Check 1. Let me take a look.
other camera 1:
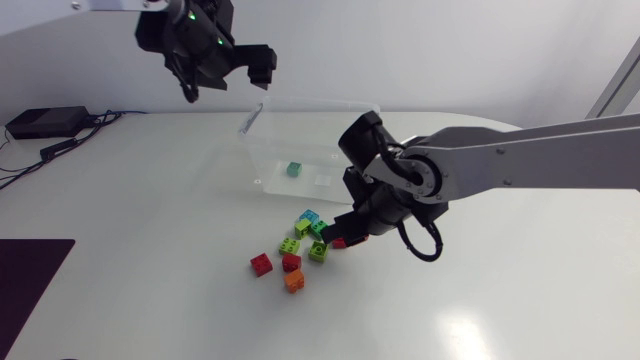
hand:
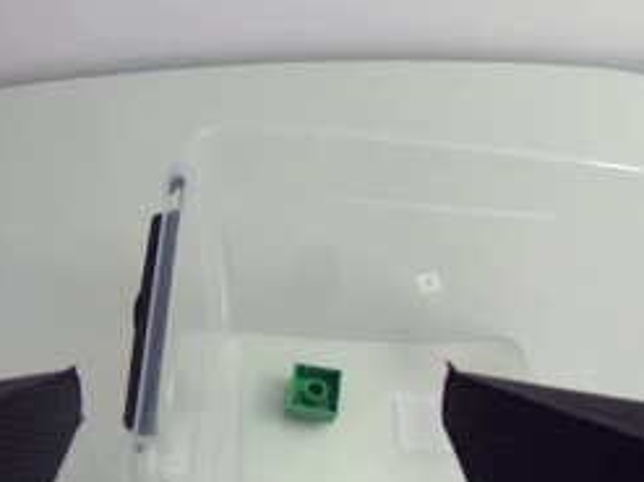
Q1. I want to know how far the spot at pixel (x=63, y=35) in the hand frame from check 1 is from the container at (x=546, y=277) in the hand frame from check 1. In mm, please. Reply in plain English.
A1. 467 millimetres or so.

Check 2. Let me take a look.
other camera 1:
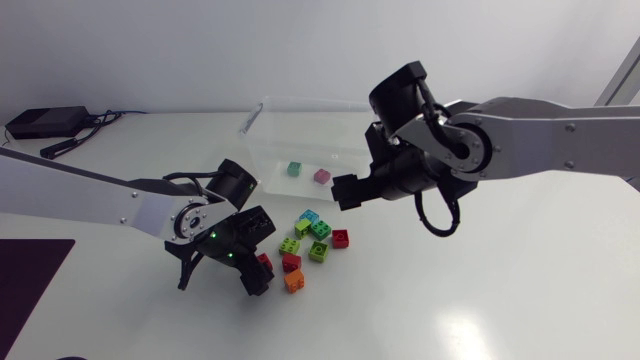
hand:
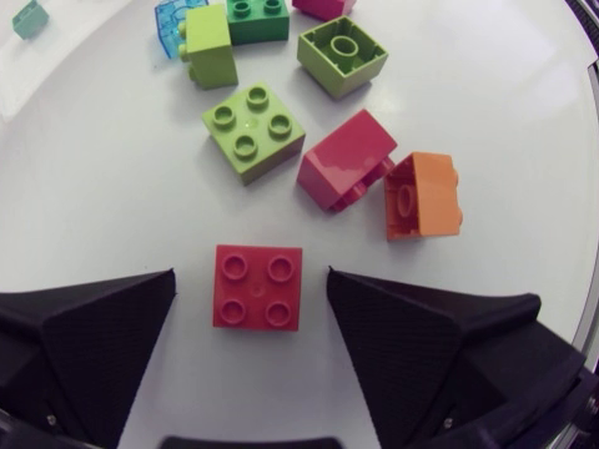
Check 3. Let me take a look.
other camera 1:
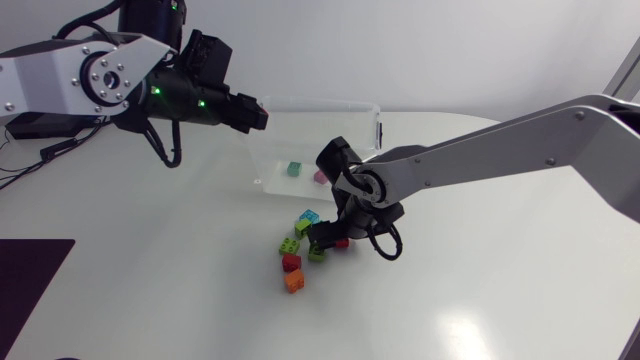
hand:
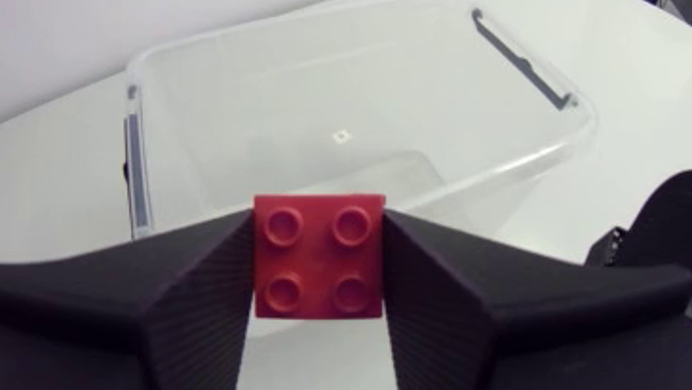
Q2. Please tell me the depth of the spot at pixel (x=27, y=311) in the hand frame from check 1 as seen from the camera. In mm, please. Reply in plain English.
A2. Maybe 389 millimetres.

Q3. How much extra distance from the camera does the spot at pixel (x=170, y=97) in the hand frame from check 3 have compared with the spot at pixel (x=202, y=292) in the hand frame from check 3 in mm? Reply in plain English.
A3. 232 millimetres behind.

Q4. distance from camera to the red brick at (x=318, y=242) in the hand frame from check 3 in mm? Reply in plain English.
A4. Roughly 101 millimetres from the viewpoint.

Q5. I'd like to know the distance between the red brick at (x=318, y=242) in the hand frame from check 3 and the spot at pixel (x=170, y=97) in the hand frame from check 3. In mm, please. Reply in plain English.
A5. Just about 246 millimetres.

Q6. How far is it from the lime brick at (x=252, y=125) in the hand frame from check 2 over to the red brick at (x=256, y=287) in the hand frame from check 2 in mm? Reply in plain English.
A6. 63 millimetres or so.

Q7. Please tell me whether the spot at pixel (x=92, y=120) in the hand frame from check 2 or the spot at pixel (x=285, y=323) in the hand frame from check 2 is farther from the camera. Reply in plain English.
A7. The spot at pixel (x=92, y=120) in the hand frame from check 2 is deeper.

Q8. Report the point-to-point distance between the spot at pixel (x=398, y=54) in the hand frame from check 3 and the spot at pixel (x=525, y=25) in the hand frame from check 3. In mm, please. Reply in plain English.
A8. Somewhere around 391 millimetres.

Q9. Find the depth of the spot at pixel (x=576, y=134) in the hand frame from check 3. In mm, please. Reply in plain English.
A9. Estimated at 232 millimetres.

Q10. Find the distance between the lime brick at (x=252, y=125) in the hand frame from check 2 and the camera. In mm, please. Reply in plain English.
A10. About 106 millimetres from the camera.

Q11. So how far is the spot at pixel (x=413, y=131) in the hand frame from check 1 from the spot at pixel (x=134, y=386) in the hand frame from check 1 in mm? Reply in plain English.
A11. About 406 millimetres.

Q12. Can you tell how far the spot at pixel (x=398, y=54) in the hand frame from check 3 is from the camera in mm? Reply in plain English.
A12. Somewhere near 351 millimetres.

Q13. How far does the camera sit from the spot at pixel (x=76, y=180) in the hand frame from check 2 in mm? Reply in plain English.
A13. Depth: 114 millimetres.

